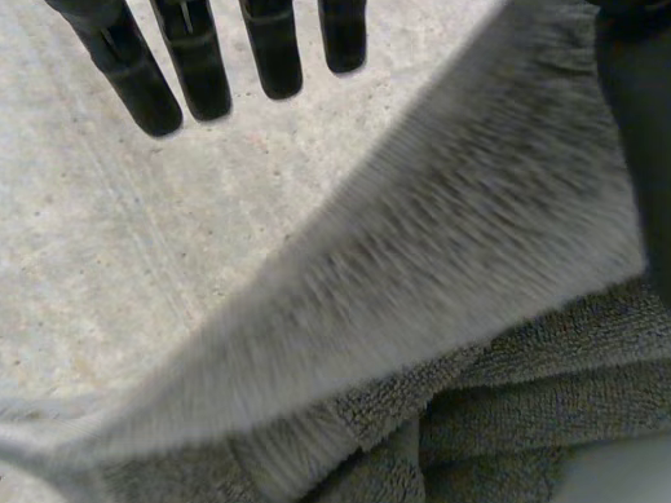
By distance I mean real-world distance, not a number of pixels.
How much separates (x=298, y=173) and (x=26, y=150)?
283 millimetres

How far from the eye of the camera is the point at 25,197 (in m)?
0.491

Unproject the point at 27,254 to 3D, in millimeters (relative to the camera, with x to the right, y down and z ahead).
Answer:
(-289, 2, 483)

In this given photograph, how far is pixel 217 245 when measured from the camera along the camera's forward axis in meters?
0.560

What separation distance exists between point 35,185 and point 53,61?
0.136 m

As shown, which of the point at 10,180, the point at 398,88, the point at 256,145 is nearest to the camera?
the point at 10,180

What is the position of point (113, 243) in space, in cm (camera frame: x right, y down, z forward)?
(-22.4, -0.8, 51.6)

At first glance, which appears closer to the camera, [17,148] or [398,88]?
[17,148]

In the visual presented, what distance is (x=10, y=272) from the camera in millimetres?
474

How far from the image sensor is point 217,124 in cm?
58.6

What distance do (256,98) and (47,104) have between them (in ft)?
0.730

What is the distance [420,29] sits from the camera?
0.748 metres

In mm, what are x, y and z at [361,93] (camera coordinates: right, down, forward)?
(35, -214, 680)

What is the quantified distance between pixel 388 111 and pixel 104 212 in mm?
386

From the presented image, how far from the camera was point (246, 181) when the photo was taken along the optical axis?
588 millimetres

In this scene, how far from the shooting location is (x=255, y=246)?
0.577m

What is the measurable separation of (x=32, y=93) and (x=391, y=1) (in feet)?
1.619

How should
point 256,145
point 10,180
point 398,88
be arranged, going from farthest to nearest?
point 398,88
point 256,145
point 10,180

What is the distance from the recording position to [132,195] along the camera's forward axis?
0.532m

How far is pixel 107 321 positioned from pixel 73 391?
0.069 meters

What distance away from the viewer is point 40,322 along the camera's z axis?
47.7 cm

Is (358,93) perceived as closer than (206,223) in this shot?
No
